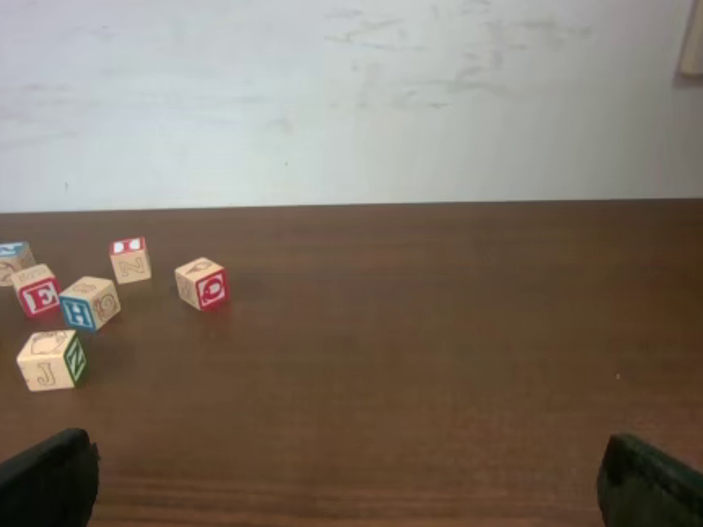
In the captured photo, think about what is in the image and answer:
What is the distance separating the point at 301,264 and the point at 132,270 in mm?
156

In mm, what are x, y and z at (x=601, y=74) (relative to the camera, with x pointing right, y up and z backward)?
(259, 196, -547)

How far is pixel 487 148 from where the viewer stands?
1.939 ft

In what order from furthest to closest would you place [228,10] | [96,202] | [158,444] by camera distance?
1. [96,202]
2. [228,10]
3. [158,444]

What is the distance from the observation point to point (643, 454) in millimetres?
83

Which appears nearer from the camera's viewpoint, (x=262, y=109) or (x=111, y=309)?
(x=111, y=309)

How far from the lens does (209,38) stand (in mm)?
538

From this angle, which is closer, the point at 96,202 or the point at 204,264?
the point at 204,264

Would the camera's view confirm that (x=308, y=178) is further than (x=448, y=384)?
Yes

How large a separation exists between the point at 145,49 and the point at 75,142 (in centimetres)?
14.0

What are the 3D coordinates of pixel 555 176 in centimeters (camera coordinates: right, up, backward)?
(23.4, 9.9, -60.6)

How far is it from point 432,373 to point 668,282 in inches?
9.74

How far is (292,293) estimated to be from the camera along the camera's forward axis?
0.461 meters

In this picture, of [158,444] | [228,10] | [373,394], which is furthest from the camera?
[228,10]

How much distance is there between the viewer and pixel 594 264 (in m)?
0.493

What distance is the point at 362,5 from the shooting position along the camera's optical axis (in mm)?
520

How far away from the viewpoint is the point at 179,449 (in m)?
0.312

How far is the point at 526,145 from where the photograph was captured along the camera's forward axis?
0.588m

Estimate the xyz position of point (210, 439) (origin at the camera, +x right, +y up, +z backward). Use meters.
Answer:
(-0.085, -0.107, -0.318)

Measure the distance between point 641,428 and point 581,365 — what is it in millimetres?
61

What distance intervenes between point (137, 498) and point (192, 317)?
0.171 meters

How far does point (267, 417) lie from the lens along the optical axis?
0.335 metres

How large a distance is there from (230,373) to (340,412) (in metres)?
0.088
